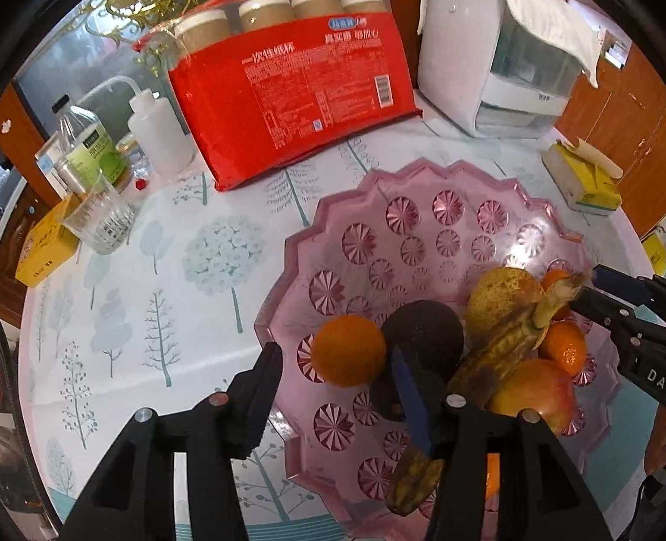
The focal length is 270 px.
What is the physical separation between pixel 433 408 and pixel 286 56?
29.1 centimetres

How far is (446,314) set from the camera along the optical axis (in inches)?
5.97

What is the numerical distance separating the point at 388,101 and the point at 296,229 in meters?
0.204

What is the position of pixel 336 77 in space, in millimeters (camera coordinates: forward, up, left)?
(230, 209, -4)

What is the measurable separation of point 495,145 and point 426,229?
25.6 centimetres

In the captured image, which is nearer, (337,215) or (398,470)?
(398,470)

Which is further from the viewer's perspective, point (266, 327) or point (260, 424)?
point (266, 327)

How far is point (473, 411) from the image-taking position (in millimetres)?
65

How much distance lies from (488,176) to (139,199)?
0.417 metres

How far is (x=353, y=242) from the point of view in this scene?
0.606ft

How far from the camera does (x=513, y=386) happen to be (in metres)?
0.119

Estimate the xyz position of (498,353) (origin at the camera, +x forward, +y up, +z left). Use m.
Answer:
(0.116, -0.043, -0.088)

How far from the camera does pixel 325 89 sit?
0.767 ft

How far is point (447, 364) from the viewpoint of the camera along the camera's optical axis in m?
0.136

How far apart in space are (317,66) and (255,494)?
1.281 ft

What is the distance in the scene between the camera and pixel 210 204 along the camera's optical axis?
272 mm

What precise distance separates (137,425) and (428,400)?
9.4 cm

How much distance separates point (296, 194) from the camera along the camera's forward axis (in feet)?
0.885

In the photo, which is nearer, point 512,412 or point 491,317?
point 512,412

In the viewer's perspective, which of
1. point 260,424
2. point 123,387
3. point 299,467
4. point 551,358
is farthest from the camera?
point 123,387

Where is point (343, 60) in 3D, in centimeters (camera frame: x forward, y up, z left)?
(22.1, 22.8, -1.1)

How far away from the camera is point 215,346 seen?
0.199 m

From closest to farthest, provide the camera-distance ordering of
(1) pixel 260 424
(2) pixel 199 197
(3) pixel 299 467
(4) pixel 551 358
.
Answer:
(1) pixel 260 424 → (3) pixel 299 467 → (4) pixel 551 358 → (2) pixel 199 197
